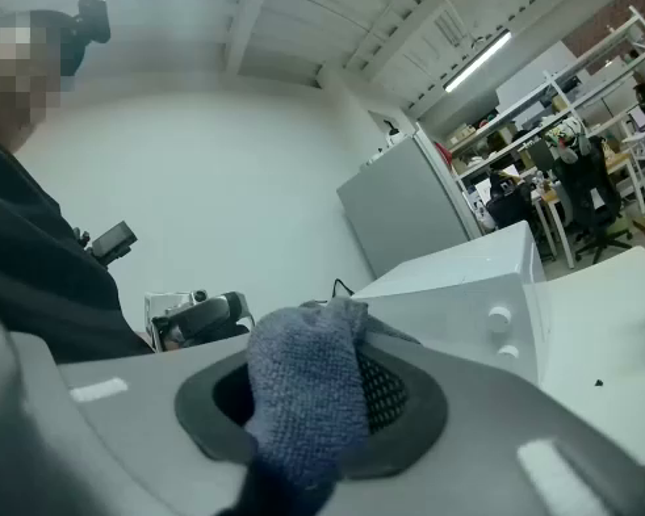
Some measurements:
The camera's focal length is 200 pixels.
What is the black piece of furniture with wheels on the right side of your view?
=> An office chair
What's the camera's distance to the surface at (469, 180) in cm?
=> 258.8 cm
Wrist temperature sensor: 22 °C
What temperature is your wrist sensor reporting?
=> My wrist sensor is reporting 22 °C.
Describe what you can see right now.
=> A blue-grey cloth is held at the gripper in front of a white box-like object, with a person in dark clothing on the left and cluttered shelves, desks and a chair in the background on the right.
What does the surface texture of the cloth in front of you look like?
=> It has a fuzzy, nubby texture like terry towelling.
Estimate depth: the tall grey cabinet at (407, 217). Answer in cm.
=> 87.7 cm
